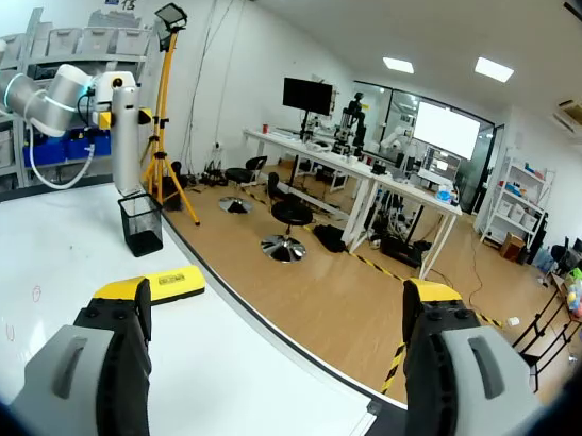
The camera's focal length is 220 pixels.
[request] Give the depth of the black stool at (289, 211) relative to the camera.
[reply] 1653 millimeters
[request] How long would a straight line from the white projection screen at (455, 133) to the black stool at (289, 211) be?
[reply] 1601 millimeters
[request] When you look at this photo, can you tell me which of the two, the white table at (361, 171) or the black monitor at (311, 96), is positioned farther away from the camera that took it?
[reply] The black monitor
